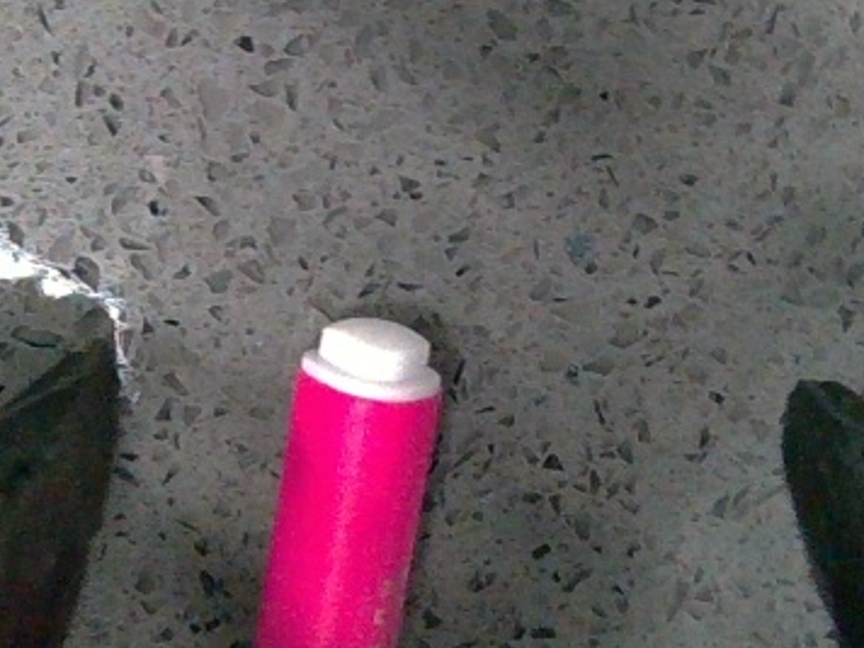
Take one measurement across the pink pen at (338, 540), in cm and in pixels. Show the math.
Actual size ≈ 1.4 cm
Edges: (275, 530), (414, 552)
Size in pixels = sqrt((414 - 275)^2 + (552 - 530)^2) = 141 px
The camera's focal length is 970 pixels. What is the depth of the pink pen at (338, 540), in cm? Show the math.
Depth = focal length * actual size / size in pixels = 970 * 1.4 / 141 = 9.6 cm
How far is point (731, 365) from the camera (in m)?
0.112
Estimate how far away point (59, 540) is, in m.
0.084
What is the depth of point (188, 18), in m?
0.100
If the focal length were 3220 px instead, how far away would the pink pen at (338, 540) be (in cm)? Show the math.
Depth = focal length * actual size / size in pixels = 3220 * 1.4 / 141 = 32.0 cm
